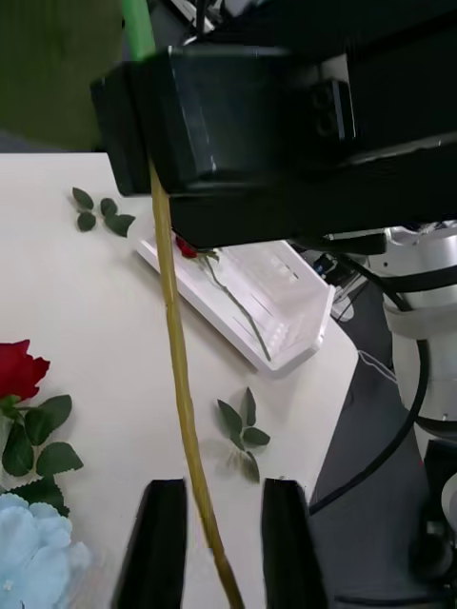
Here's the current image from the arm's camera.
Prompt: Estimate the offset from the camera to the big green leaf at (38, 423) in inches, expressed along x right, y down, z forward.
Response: (-7.4, 4.7, 14.6)

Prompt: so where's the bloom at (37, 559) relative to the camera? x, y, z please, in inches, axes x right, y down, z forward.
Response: (-4.7, 6.4, 9.3)

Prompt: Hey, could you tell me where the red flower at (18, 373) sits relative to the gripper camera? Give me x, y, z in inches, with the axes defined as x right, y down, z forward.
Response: (-7.6, 2.5, 13.6)

